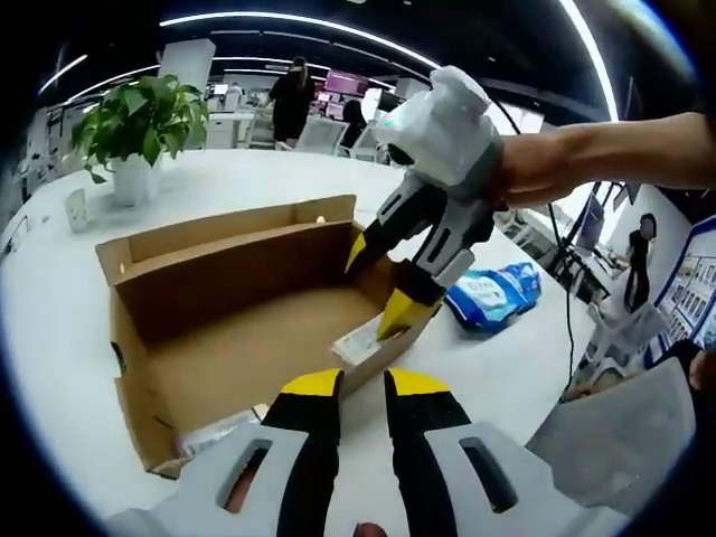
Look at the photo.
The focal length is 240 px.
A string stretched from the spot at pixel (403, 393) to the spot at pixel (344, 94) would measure 365.0 centimetres.
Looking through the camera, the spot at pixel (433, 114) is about 11.8 centimetres away.
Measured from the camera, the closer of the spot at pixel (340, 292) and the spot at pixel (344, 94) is the spot at pixel (340, 292).
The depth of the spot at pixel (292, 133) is 231.1 centimetres.
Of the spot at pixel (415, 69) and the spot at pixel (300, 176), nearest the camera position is the spot at pixel (300, 176).
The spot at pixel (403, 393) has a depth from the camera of 8.8 centimetres.
